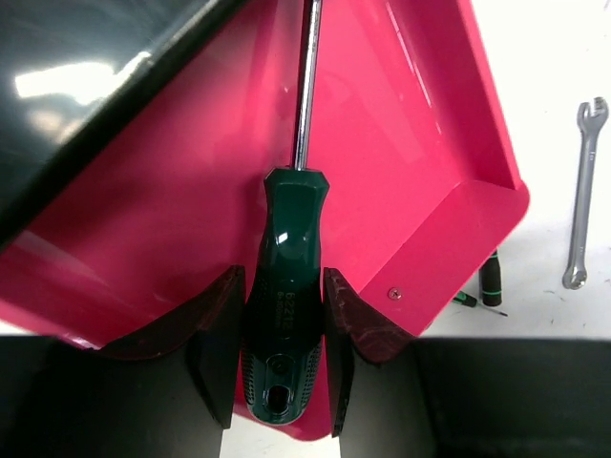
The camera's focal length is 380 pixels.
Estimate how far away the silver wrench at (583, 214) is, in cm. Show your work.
True size ≈ 18.7 cm
Edge pixels: (577, 288), (594, 101)
Size in pixels = √((594 − 577)² + (288 − 101)²) = 188 px
Distance from the camera = focal length × true size / size in pixels = 380 × 18.7 / 188 = 37.8 cm
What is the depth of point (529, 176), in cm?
34.5
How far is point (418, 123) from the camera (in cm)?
18.3
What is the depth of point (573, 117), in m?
0.347
